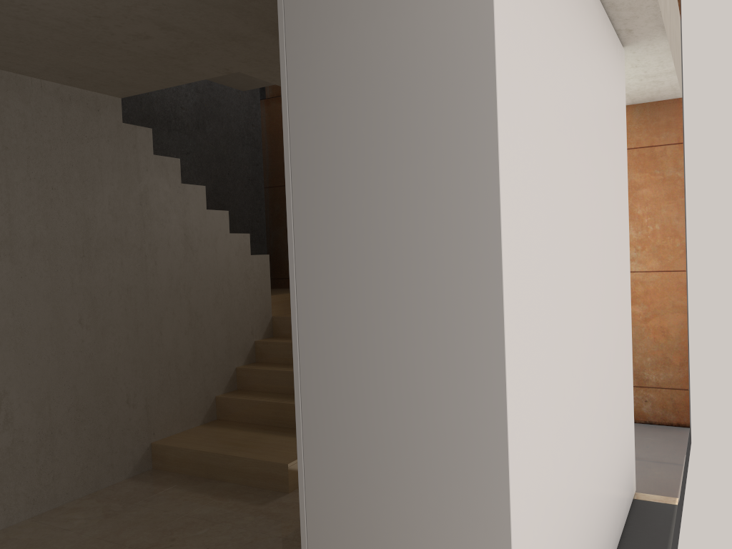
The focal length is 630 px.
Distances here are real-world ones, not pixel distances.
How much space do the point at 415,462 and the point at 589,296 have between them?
117 centimetres

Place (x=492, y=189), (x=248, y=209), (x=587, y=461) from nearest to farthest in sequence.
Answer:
1. (x=492, y=189)
2. (x=587, y=461)
3. (x=248, y=209)

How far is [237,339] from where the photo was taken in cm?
514

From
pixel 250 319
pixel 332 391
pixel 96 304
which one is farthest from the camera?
pixel 250 319

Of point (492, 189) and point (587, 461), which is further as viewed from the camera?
point (587, 461)

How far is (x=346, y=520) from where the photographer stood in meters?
1.69

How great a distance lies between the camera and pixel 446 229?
1.51m

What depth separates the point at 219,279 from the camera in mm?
4958

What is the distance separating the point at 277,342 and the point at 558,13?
147 inches

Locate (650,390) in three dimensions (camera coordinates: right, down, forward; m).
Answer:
(2.25, 0.92, 5.01)

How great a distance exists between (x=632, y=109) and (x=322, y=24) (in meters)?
4.04

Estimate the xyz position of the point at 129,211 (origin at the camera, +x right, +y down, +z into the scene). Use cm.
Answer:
(-157, -42, 421)

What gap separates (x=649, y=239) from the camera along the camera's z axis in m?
4.96

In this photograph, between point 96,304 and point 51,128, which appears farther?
point 96,304

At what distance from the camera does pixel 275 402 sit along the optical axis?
4.62m

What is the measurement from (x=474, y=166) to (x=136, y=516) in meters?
3.03

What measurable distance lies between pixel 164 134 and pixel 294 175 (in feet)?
13.9

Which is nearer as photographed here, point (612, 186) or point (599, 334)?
point (599, 334)

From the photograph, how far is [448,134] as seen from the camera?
1501 mm

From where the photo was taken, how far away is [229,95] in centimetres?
631

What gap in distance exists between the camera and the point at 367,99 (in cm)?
160

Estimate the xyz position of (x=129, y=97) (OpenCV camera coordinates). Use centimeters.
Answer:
(-195, -146, 523)

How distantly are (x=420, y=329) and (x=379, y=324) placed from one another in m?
0.12
